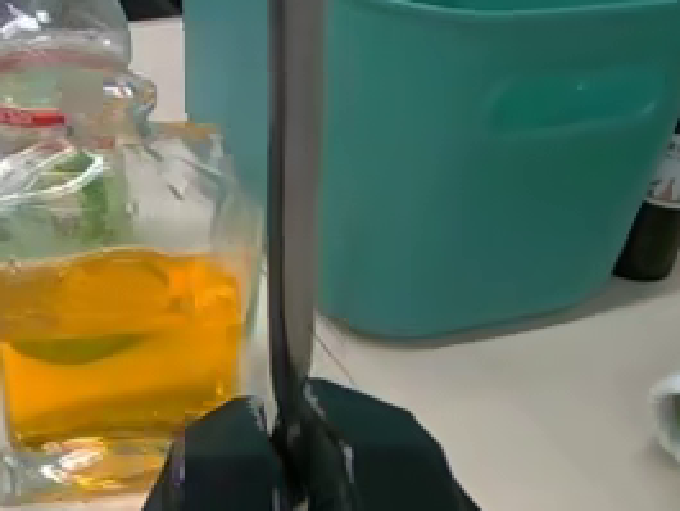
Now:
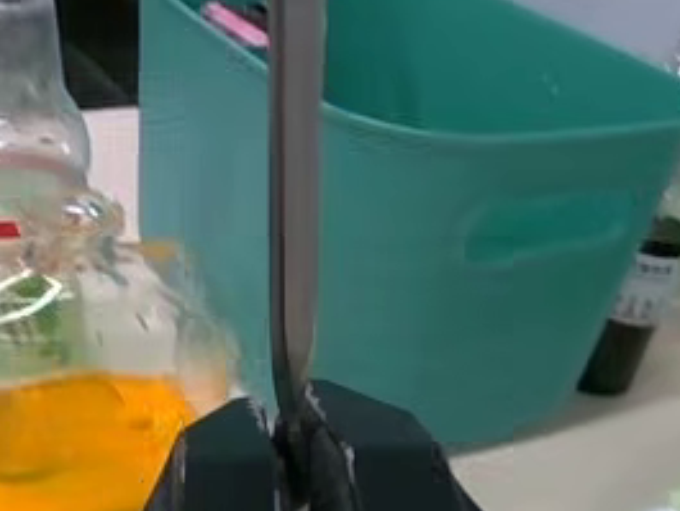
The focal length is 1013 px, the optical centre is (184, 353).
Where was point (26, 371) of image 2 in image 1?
[73, 247]
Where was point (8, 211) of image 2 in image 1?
[53, 100]
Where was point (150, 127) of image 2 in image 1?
[191, 21]
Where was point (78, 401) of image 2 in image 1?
[117, 269]
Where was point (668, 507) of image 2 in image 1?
out of view
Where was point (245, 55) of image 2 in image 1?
out of view
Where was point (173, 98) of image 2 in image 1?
out of view
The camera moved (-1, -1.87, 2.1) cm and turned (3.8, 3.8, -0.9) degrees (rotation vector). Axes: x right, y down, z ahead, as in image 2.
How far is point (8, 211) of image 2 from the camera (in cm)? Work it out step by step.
In image 1: (53, 100)
Lens distortion: small
With the camera's turn undone = (53, 100) rotated by (-3.8, -3.8, 0.9) degrees = (-10, 166)
Parallax in y = 166 − 211 = -45 px
Pixels from centre = 166 − 353 = -187 px
Depth = (focal length × move down − pixels from centre × move ahead) / parallax = (1013 × (-1.87) − (-187) × 2.1) / (-45) = (-1894.31 − (-392.7)) / (-45) = -1501.61 / (-45) = 33.4 cm
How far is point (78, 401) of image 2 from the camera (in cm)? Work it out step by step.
In image 1: (117, 269)
Lens distortion: small
With the camera's turn undone = (117, 269) rotated by (-3.8, -3.8, 0.9) degrees = (50, 334)
Parallax in y = 334 − 401 = -67 px
Pixels from centre = 334 − 353 = -19 px
Depth = (focal length × move down − pixels from centre × move ahead) / parallax = (1013 × (-1.87) − (-19) × 2.1) / (-67) = (-1894.31 − (-39.9)) / (-67) = -1854.41 / (-67) = 27.7 cm
